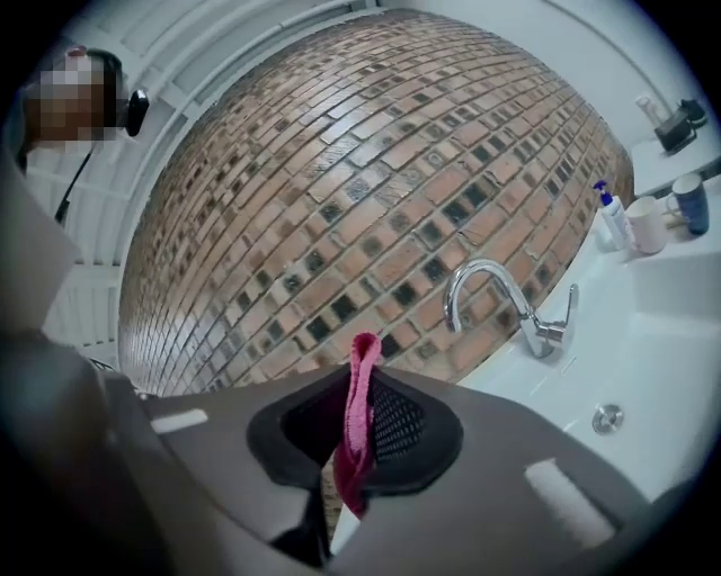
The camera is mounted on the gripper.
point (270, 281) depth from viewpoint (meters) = 0.380
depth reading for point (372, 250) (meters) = 0.341
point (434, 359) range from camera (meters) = 0.325
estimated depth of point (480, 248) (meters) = 0.305
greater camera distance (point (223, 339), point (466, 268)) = point (223, 339)
